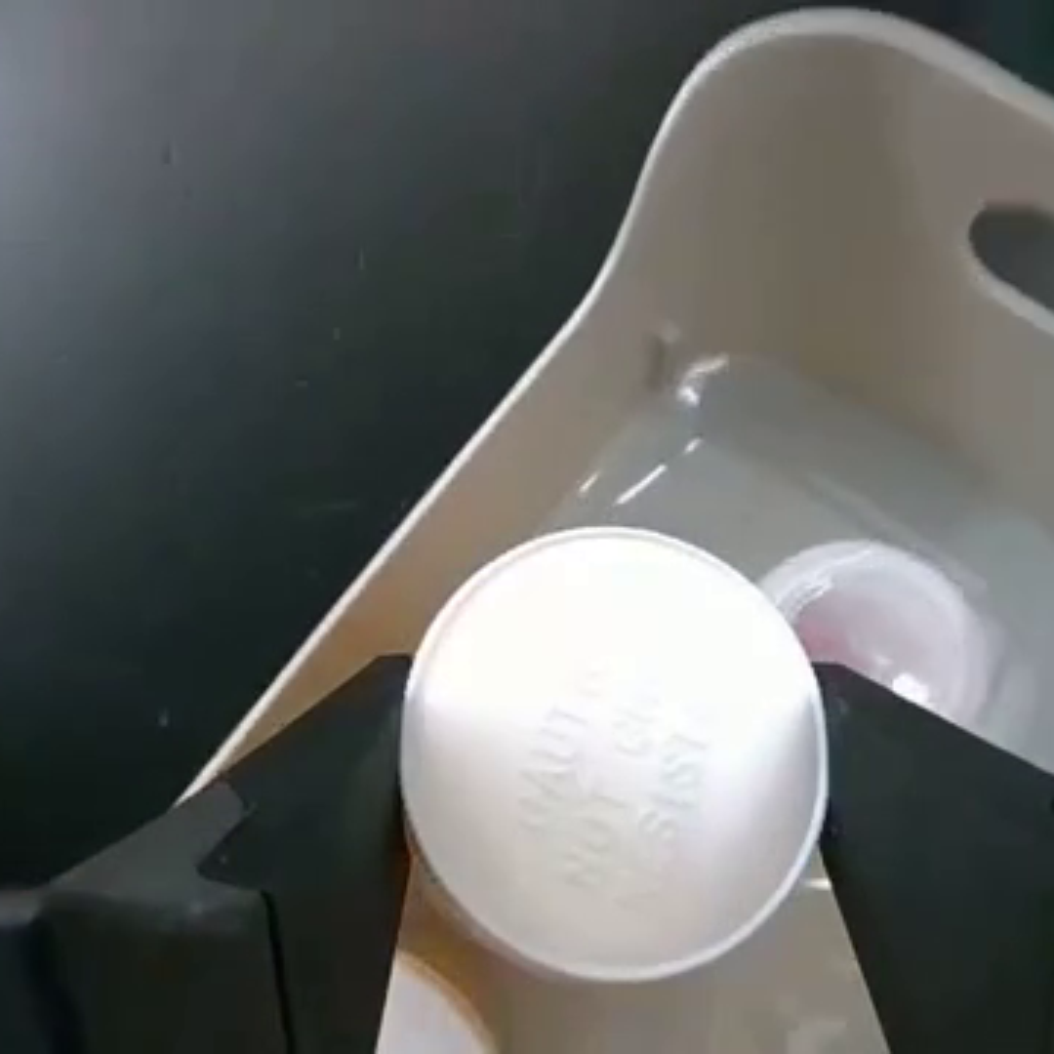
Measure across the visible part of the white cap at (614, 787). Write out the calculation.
Real size ~ 4.4 cm
Edges: (614, 528), (614, 979)
Apparent size = 979 - 528 = 451 px
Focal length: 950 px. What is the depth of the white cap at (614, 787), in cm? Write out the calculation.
Depth = focal length * real size / apparent size = 950 * 4.4 / 451 = 9.3 cm
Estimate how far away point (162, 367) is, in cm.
19.8
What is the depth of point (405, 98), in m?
0.214
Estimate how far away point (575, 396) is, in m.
0.158
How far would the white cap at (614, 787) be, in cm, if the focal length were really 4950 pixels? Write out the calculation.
Depth = focal length * real size / apparent size = 4950 * 4.4 / 451 = 48.3 cm
